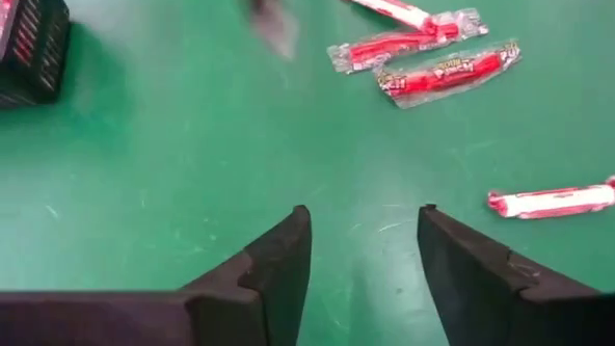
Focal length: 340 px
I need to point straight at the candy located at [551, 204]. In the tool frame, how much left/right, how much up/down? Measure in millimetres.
It's 109 mm to the right and 30 mm down in the gripper's frame.
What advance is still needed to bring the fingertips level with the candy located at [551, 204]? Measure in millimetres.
70 mm.
